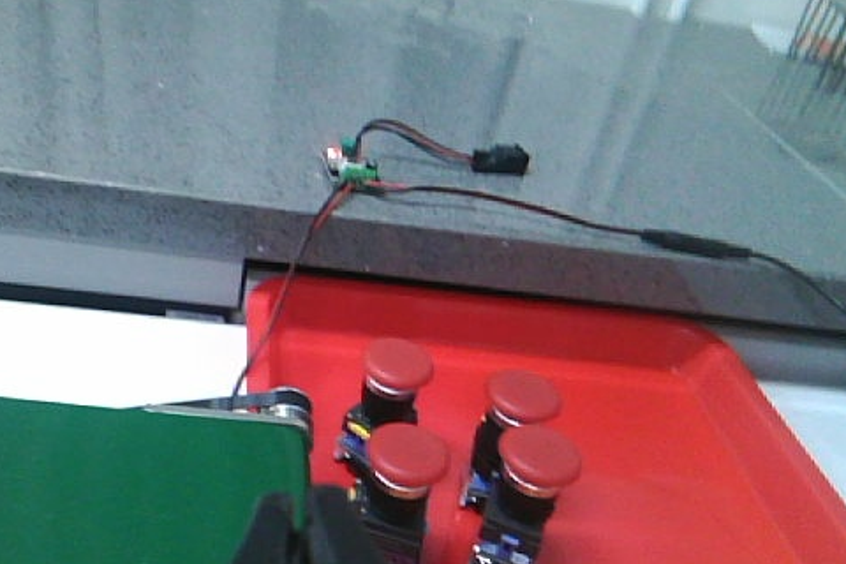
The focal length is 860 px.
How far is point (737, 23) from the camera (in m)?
1.06
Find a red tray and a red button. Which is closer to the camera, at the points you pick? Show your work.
Red tray: pixel (700, 522), depth ≈ 48.8 cm
Red button: pixel (524, 395), depth ≈ 43.8 cm
Comparison: 43.8 < 48.8
Closer: red button
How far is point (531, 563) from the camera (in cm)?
42.4
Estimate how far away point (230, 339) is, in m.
0.58
